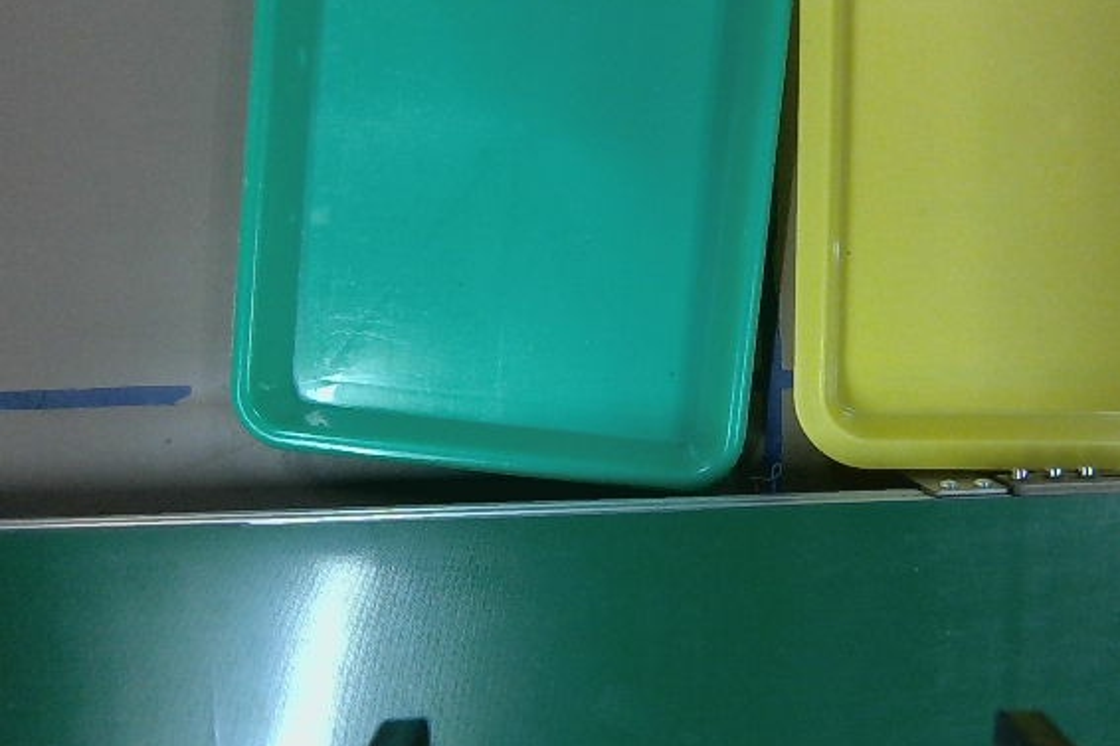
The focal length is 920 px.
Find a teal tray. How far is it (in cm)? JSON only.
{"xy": [517, 127], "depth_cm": 45.7}
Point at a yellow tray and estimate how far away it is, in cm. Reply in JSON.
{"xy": [1031, 210], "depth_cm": 45.0}
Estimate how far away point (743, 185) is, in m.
0.439
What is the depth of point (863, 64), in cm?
44.6
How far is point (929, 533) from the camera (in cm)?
39.7
